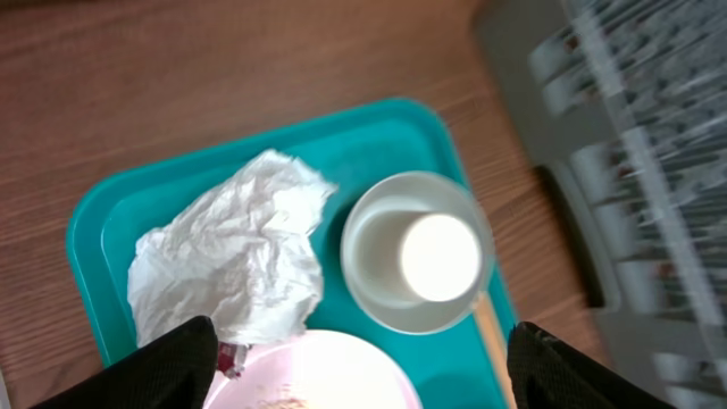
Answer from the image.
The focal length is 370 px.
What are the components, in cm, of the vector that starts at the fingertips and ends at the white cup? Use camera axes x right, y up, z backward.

(3.6, 0.6, -13.7)

